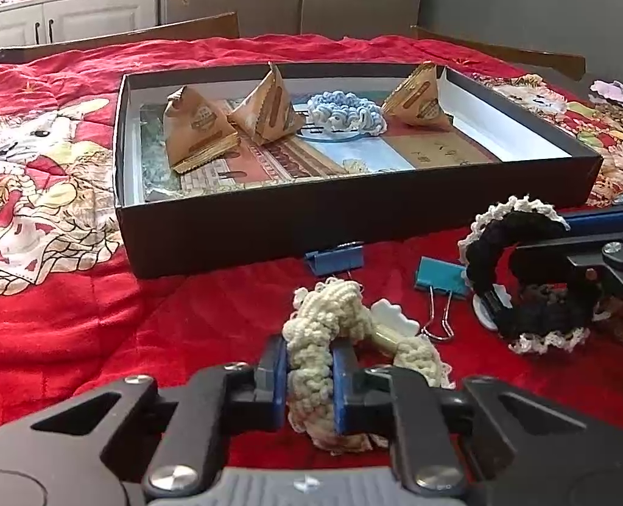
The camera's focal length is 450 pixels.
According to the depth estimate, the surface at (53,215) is 23.7 cm from the camera.
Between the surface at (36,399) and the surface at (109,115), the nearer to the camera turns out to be the surface at (36,399).
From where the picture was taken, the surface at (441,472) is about 6.1 cm away.
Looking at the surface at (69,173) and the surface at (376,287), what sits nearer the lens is the surface at (376,287).
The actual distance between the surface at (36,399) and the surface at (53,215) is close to 13.0 cm.
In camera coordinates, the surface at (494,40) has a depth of 128.4 cm.
